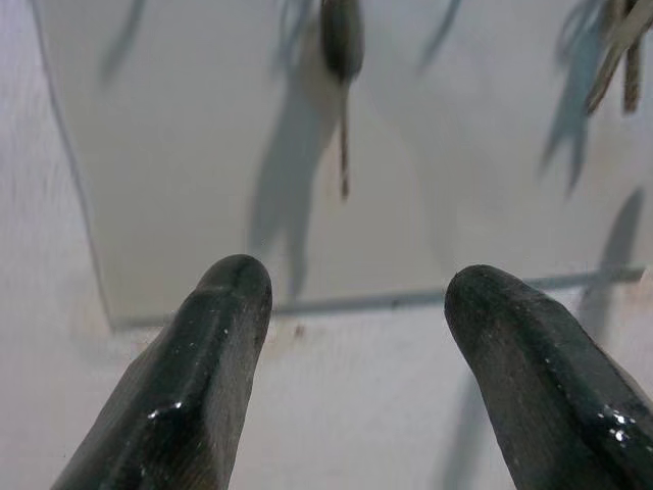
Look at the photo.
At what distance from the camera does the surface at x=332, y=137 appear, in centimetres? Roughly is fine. About 18 centimetres from the camera.
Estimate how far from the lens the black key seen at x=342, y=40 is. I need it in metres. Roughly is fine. Around 0.17 metres.
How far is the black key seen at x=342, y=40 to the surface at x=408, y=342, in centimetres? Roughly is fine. Somewhere around 16 centimetres.
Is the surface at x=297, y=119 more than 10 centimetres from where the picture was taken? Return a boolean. true
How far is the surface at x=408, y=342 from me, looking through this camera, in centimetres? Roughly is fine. The surface at x=408, y=342 sits about 23 centimetres away.
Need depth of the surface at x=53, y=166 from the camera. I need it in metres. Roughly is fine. About 0.18 metres from the camera.
